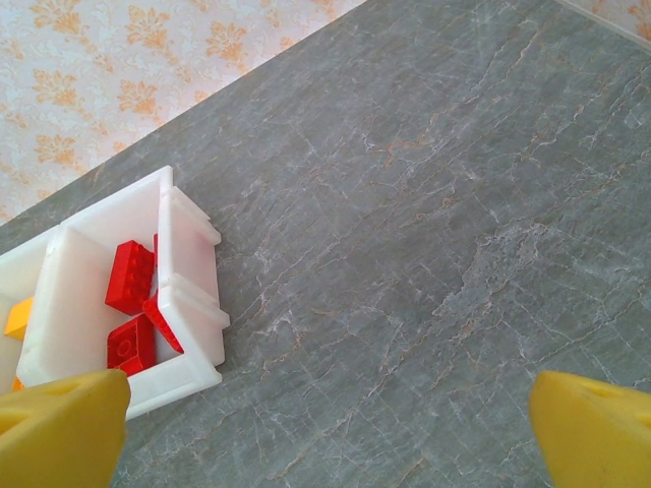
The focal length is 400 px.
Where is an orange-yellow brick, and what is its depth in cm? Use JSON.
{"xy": [18, 315], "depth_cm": 38.5}
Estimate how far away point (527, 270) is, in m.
0.257
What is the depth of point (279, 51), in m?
0.539
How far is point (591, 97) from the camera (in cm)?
30.7
